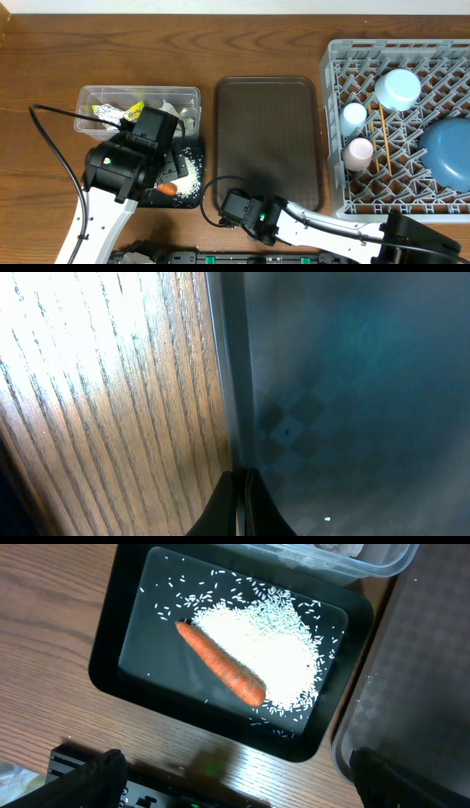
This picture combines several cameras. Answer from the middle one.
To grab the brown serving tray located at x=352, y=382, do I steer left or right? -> right
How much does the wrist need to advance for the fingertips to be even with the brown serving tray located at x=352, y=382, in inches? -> approximately 1.0 inches
